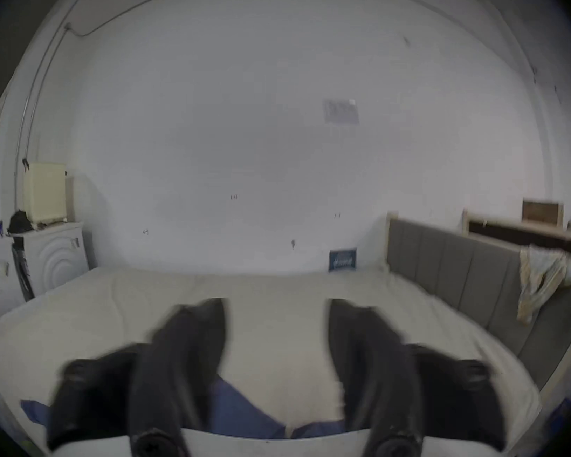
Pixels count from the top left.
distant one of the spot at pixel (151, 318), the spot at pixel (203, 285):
the spot at pixel (203, 285)
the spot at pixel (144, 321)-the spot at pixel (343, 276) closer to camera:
the spot at pixel (144, 321)
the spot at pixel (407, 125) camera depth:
1.108 meters
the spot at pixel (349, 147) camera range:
1.116 meters
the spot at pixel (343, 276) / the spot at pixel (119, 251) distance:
1.558 meters
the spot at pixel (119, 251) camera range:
1.130 meters
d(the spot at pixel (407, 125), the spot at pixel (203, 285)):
1.660 meters
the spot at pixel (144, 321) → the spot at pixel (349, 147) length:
1.375 meters
